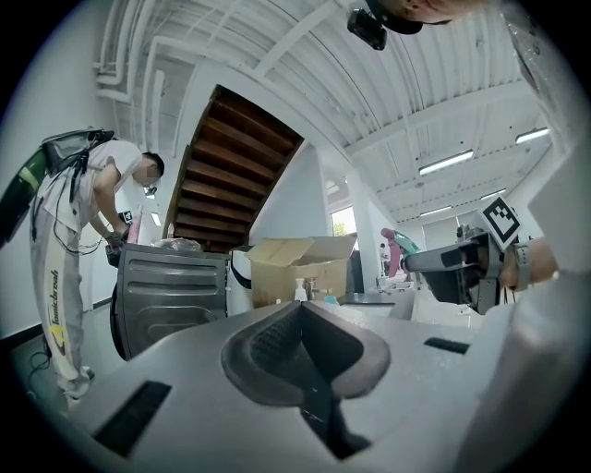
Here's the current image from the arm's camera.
> So is the surface at x=392, y=163 further from the camera than 5 meters, would you say? (yes/no)
No
> Work out whether the surface at x=323, y=175 or the surface at x=234, y=197 is the more distant one.
The surface at x=234, y=197
> How far is the surface at x=426, y=232 from me, looking through this camera?
~4.14 meters
